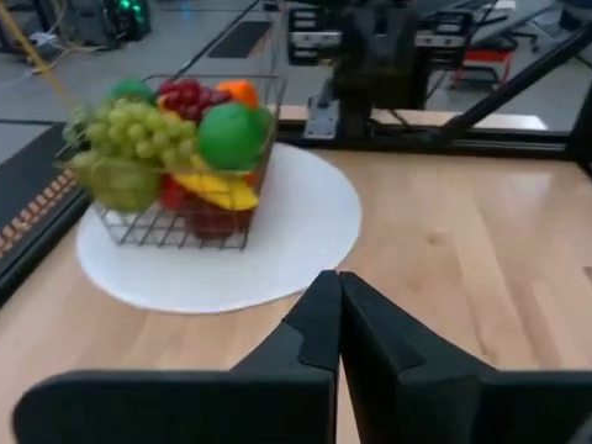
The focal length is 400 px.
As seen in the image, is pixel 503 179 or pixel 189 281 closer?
pixel 189 281

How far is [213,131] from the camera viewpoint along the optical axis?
37.9 centimetres

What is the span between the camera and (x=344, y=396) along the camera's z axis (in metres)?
0.335

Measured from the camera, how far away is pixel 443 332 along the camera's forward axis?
1.261ft

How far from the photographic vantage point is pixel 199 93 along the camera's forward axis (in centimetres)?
48.6

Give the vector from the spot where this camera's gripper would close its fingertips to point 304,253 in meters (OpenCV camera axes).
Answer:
(-0.002, 0.017, 0.364)

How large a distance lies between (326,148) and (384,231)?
227mm

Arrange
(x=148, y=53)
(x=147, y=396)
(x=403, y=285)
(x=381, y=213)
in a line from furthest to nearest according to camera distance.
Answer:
1. (x=148, y=53)
2. (x=381, y=213)
3. (x=403, y=285)
4. (x=147, y=396)

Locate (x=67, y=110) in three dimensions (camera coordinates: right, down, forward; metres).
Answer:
(-1.723, -0.841, 3.017)

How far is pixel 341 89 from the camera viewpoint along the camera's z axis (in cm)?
63.5

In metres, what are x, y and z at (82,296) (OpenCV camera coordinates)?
(-0.230, 0.080, 0.429)

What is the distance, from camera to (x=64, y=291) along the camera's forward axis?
0.435 metres

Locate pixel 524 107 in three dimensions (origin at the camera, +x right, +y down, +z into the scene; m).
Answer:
(1.690, -0.843, 2.913)

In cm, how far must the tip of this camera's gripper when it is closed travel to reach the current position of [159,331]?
33.0

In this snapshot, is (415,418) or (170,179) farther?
(170,179)

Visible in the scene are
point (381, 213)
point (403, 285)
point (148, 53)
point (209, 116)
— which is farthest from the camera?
point (148, 53)

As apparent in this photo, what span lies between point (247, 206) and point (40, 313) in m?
0.241

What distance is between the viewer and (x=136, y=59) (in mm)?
3865

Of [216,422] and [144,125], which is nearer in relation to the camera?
[216,422]

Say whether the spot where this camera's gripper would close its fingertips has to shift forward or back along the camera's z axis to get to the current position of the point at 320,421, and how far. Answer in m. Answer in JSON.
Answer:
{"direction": "back", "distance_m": 0.074}

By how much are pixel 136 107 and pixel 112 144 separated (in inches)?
1.81

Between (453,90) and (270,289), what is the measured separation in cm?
319.5

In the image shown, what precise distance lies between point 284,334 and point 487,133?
71.2 cm

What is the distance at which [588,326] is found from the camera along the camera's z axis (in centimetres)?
38.6

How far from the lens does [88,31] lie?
4.257 metres

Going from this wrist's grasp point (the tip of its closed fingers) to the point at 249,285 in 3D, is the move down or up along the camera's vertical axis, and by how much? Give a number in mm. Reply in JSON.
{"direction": "down", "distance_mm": 49}

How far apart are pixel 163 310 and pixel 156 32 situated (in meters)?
4.992
